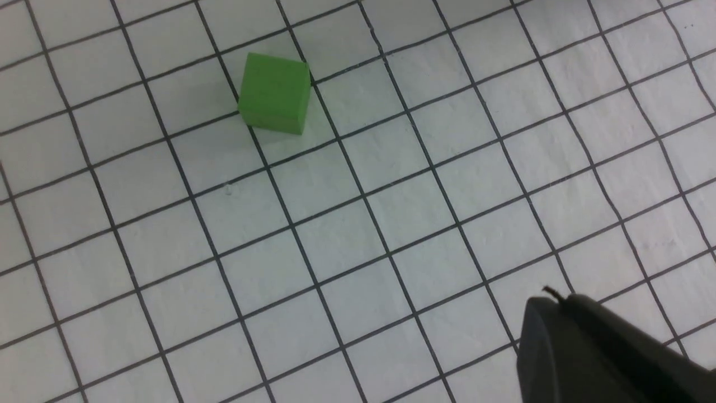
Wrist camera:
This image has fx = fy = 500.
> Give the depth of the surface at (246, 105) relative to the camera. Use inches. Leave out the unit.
11.2
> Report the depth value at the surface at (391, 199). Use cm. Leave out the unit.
31.8
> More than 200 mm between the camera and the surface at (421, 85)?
yep
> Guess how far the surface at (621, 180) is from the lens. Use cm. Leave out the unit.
33.3
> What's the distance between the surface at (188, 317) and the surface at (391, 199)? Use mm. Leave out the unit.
141
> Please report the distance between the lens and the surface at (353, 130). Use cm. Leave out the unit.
32.3
